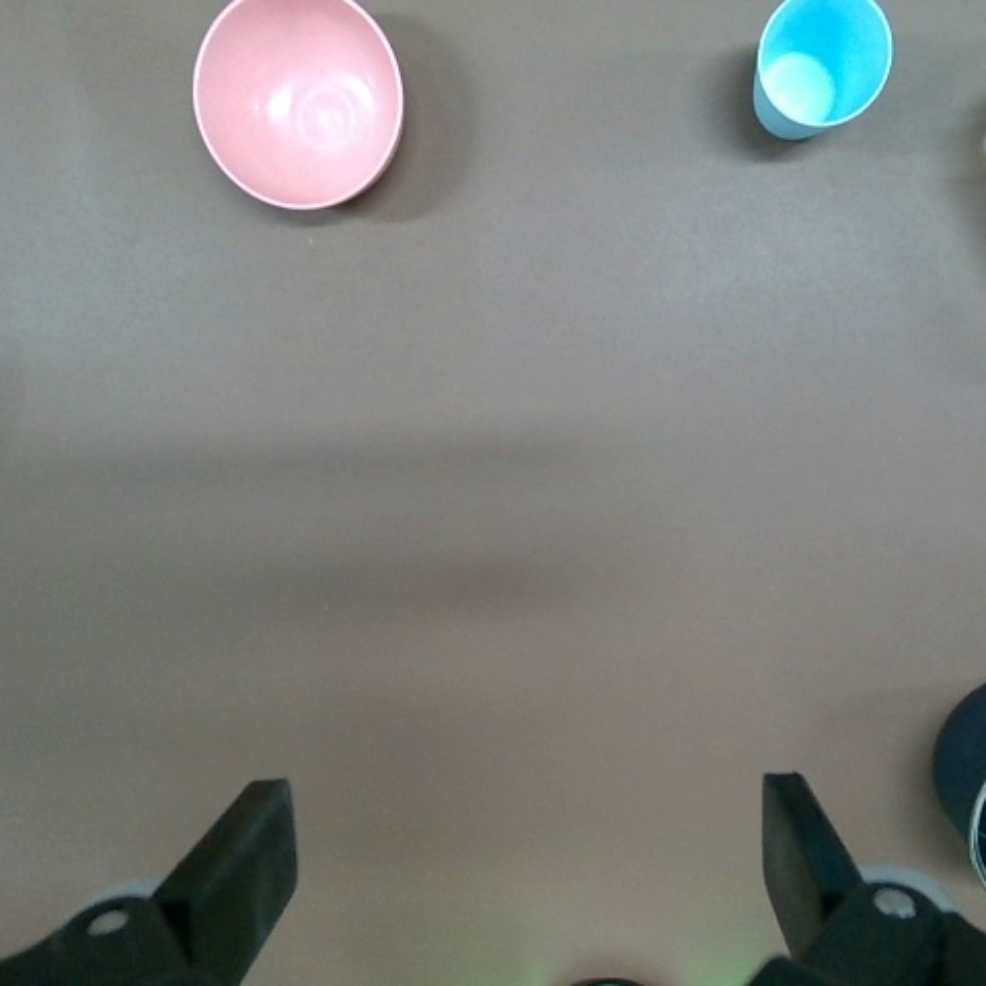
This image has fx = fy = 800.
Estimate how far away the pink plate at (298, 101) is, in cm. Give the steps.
Real size ≈ 13.2 cm
Edges: (194, 104), (403, 104)
Apparent size = 403 - 194 = 209 px
Depth = focal length × real size / apparent size = 800 × 13.2 / 209 = 50.5 cm
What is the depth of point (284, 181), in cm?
53.3
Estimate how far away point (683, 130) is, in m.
0.540
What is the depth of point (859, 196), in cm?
54.3
